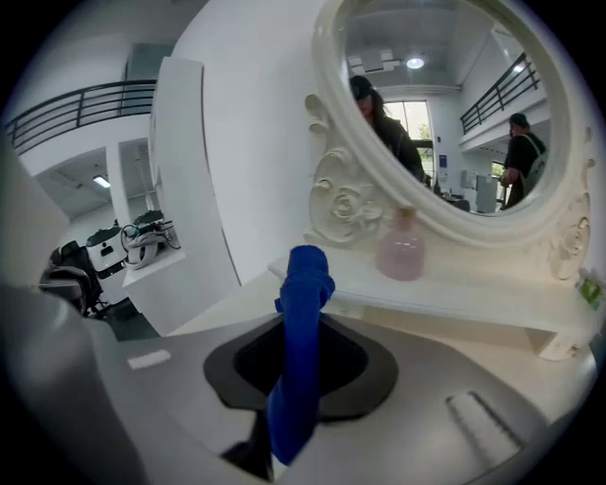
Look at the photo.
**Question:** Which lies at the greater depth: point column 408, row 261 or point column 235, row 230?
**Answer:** point column 235, row 230

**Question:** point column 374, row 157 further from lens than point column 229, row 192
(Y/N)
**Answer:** N

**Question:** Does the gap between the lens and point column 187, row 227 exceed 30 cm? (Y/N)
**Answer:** Y

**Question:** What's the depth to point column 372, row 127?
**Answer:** about 18.9 cm

